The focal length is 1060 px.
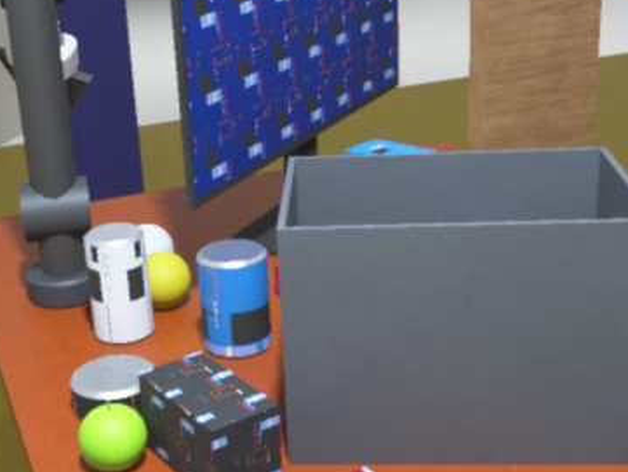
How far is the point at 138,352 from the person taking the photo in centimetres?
113.6

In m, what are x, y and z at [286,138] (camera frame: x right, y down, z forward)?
(-0.036, -0.124, 1.341)

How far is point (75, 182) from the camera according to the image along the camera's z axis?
1232 mm

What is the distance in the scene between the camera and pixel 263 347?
1122 mm

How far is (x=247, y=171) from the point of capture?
126.2 centimetres

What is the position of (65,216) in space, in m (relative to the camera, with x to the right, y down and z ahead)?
(-0.290, -0.022, 1.217)

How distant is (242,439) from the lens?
2.831 feet

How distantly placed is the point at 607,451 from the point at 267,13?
63.9cm

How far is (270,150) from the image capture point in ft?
4.288

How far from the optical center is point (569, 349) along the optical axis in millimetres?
878

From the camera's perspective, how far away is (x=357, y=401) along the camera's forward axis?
2.961 ft
